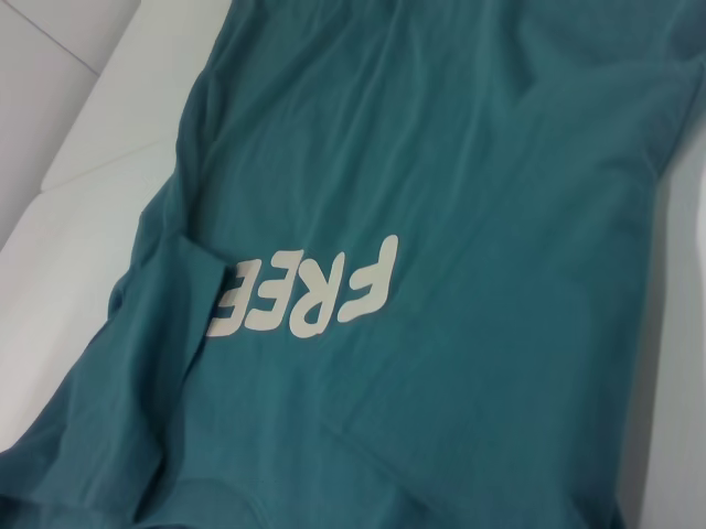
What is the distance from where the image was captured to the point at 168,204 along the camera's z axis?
0.508 m

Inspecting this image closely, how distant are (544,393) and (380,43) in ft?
1.003

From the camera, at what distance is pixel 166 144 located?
658 millimetres

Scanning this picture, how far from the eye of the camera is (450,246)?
317mm

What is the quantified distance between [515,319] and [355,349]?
8.7 cm

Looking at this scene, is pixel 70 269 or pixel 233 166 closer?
pixel 233 166

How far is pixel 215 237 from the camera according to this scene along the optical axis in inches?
18.80

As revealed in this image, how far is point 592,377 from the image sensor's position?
0.239 m

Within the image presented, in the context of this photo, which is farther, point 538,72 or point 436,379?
point 538,72

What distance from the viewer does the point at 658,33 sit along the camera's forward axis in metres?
0.298

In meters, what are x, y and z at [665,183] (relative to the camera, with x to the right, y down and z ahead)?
(0.122, -0.034, 0.270)

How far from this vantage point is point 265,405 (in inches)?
13.76

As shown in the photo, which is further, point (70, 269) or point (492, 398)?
point (70, 269)

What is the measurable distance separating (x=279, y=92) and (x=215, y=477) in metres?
0.310

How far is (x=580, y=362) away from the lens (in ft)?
0.801

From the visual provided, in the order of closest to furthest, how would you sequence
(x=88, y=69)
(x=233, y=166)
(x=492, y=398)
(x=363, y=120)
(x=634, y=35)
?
(x=492, y=398)
(x=634, y=35)
(x=363, y=120)
(x=233, y=166)
(x=88, y=69)

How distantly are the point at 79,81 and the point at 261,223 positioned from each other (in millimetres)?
677

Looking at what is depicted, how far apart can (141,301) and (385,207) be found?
0.193 m

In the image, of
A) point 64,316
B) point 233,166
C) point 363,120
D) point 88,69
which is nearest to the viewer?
point 363,120

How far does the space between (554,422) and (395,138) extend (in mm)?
209

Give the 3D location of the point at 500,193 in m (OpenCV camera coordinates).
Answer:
(0.065, -0.035, 0.311)

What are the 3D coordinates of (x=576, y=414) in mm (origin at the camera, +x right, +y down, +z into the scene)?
(76, 52, 236)

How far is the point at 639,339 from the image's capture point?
0.820 ft
